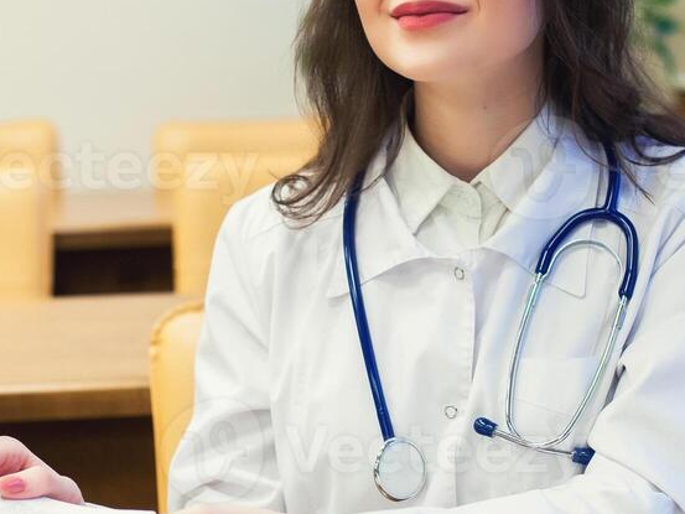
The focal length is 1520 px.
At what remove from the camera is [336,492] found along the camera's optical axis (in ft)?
4.26

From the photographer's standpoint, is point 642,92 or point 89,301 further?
point 89,301

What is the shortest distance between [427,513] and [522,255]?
0.34 metres

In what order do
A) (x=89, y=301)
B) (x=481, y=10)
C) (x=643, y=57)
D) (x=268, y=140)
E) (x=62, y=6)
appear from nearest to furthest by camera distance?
(x=481, y=10) → (x=643, y=57) → (x=89, y=301) → (x=268, y=140) → (x=62, y=6)

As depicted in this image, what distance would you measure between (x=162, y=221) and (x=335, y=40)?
6.08ft

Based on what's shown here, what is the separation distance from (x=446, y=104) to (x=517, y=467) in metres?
0.33

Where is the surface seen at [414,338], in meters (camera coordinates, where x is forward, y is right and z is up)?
(1.30, 0.06, -0.07)

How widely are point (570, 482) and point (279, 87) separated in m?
3.45

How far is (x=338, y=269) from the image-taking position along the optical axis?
1342 mm

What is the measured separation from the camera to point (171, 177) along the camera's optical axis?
329 centimetres

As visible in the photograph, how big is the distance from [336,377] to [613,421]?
0.25 metres

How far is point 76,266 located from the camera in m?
3.35

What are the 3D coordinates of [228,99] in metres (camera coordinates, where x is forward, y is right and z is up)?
(4.49, -0.34, 0.47)

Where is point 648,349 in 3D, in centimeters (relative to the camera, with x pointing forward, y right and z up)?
(119, 24, -7)

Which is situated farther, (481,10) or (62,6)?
(62,6)

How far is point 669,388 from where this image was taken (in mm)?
1163

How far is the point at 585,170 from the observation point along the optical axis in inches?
52.6

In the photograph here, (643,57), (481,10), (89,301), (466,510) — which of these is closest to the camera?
(466,510)

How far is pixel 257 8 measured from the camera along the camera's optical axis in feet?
14.6

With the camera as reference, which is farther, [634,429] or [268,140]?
[268,140]

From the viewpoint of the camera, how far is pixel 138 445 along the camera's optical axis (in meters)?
1.95

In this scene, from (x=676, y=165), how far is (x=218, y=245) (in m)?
0.43

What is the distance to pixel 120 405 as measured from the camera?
6.11 feet
